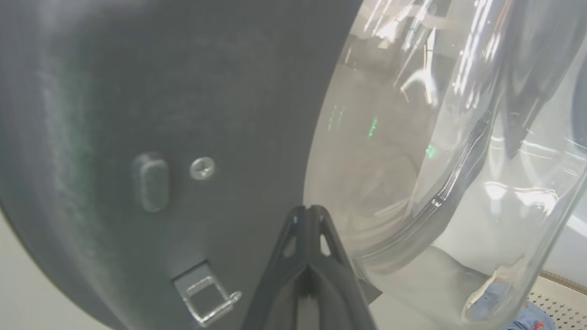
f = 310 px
Question: quick q: the surface at 568,297 under 0.88 metres from the cam?
Answer: yes

Question: How far is the surface at 4,317 away from the surface at 520,326 (meters)?
Answer: about 0.902 metres

Question: For this image, determine the depth of the surface at 53,314. Give it in meters.
Answer: about 0.572 metres

Question: Which one's further back, the surface at 4,317 or the surface at 568,297?
Answer: the surface at 4,317

